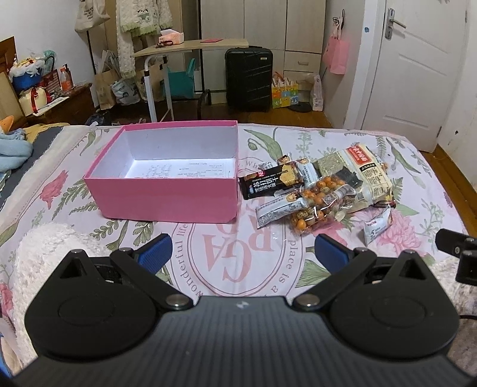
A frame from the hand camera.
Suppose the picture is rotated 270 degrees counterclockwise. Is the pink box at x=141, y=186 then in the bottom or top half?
top
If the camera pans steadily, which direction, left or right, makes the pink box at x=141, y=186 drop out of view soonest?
right
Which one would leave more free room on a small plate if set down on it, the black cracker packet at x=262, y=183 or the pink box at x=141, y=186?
the black cracker packet
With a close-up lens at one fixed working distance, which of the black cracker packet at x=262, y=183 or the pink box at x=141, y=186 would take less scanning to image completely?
the black cracker packet
